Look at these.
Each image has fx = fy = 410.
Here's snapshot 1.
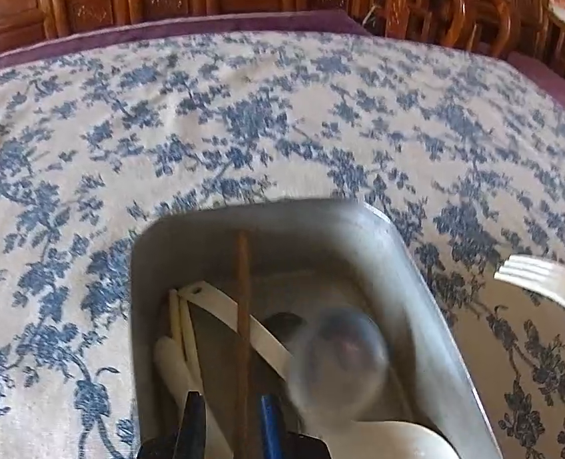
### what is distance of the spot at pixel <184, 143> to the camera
The camera is 32.9 cm from the spot at pixel <184, 143>.

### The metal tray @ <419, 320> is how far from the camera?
17.1 cm or so.

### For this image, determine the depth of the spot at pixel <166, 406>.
That's 16.2 cm.

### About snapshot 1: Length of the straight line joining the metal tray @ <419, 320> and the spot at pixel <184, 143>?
About 23.8 cm apart.

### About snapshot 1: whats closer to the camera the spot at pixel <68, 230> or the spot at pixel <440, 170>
The spot at pixel <68, 230>.

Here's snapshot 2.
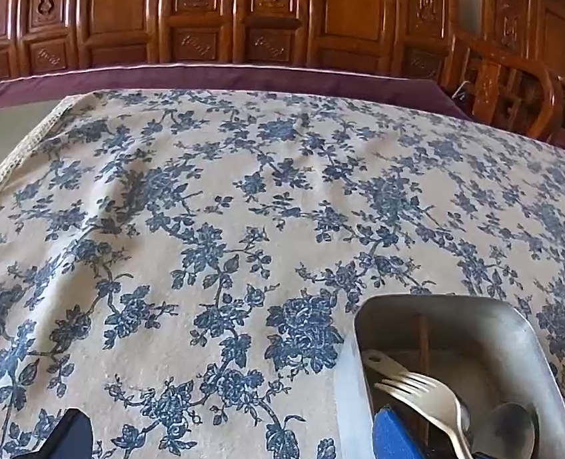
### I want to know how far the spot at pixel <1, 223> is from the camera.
Its depth is about 32.0 cm.

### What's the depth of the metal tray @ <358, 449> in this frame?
About 17.2 cm from the camera.

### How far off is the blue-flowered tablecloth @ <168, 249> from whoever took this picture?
Around 31.2 cm.

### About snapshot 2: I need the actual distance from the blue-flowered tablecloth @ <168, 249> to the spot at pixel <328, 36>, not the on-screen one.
~107.6 cm

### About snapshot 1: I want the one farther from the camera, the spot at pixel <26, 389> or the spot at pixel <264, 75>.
The spot at pixel <264, 75> lies farther out.

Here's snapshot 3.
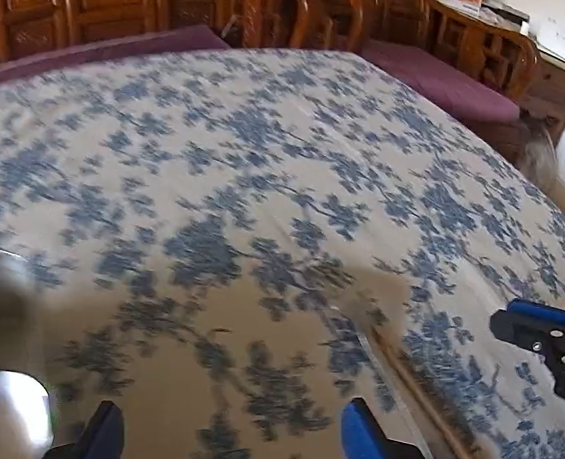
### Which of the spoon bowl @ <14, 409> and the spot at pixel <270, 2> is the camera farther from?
Farther: the spot at pixel <270, 2>

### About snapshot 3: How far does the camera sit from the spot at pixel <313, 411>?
Close to 19.6 cm.

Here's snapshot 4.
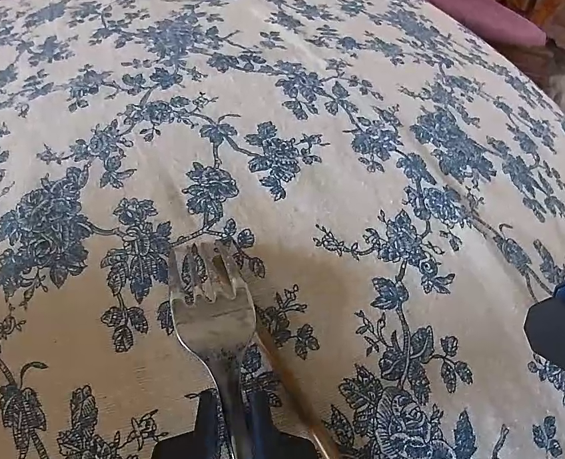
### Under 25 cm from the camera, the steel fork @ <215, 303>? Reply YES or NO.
YES

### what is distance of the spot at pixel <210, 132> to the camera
Roughly 21.2 cm.

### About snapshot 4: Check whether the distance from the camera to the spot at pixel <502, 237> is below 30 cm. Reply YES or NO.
YES

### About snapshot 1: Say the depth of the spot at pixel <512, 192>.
Estimated at 33.4 cm.

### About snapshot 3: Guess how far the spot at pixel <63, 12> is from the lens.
Roughly 95.8 cm.

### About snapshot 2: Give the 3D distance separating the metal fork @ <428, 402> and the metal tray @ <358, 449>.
About 4.0 cm, straight-line.

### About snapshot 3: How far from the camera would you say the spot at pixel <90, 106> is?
Roughly 43.4 cm from the viewpoint.

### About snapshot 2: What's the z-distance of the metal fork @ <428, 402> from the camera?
Approximately 17.2 cm.

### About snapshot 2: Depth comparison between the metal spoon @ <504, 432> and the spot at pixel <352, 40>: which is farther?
The spot at pixel <352, 40>, I'd say.

